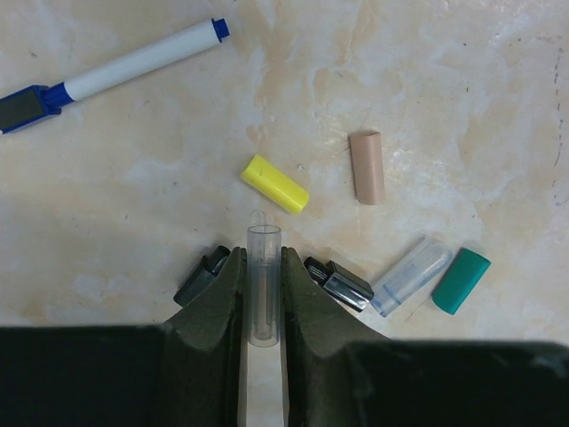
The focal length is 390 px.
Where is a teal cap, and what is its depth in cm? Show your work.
Location: (470, 265)
Endpoints: (442, 309), (477, 254)
Size in the image = sqrt((477 - 442)^2 + (309 - 254)^2) = 65 px
True size ≈ 3.1 cm
Distance = focal length * true size / size in the image = 390 * 3.1 / 65 = 18.6 cm
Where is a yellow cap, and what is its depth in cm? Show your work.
Location: (263, 177)
Endpoints: (248, 165), (304, 207)
Size in the image = sqrt((304 - 248)^2 + (207 - 165)^2) = 70 px
True size ≈ 3.0 cm
Distance = focal length * true size / size in the image = 390 * 3.0 / 70 = 16.7 cm
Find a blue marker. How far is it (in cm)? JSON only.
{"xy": [33, 104], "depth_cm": 16.0}
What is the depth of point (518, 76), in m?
0.165
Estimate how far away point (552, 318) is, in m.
0.194
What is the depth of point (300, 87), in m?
0.168
